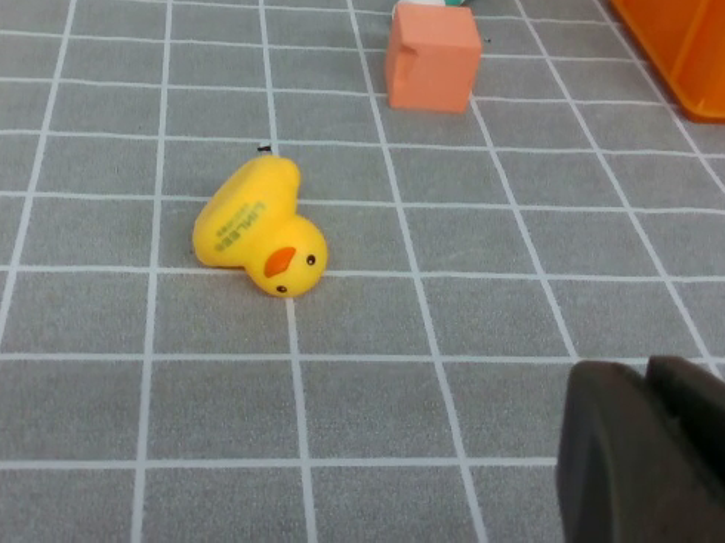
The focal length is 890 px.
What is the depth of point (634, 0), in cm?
49.1
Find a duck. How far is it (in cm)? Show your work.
Pixel: (250, 228)
Opposite edges: (212, 196), (327, 248)
Apparent span = √((327 − 212)² + (248 − 196)²) = 126 px
True span ≈ 4.5 cm
Distance from the camera = focal length × true span ÷ apparent span = 890 × 4.5 ÷ 126 = 31.8 cm
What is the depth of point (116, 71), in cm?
42.5
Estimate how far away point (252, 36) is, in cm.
46.0
